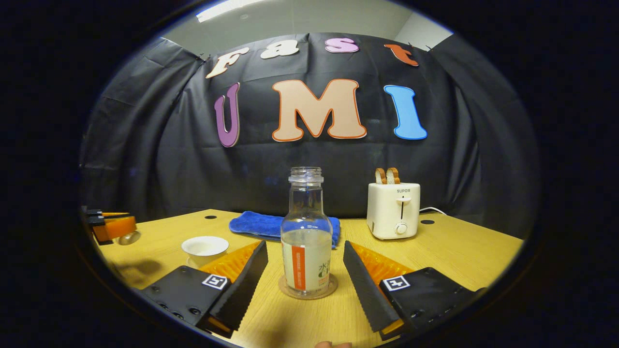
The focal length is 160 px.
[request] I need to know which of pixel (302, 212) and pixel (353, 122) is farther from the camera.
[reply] pixel (353, 122)
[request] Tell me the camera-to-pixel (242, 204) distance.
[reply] about 26.6 inches
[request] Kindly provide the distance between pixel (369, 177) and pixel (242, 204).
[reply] about 23.0 inches
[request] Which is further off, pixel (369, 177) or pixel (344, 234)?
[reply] pixel (369, 177)
